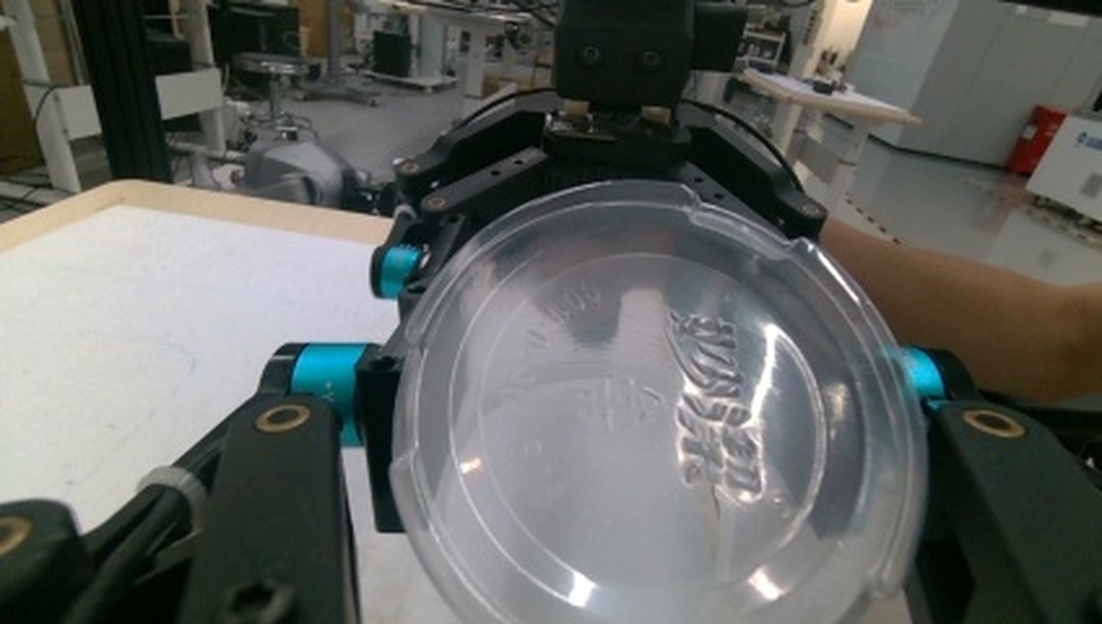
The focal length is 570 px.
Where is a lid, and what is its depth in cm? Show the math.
Position in the image: (658, 464)
Edges: (398, 401), (916, 401)
Apparent size = 916 - 398 = 518 px
Real size ≈ 6.4 cm
Depth = focal length * real size / apparent size = 570 * 6.4 / 518 = 7.0 cm
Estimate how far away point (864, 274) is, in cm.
27.9
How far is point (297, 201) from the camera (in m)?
1.837
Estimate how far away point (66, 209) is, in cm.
54.1
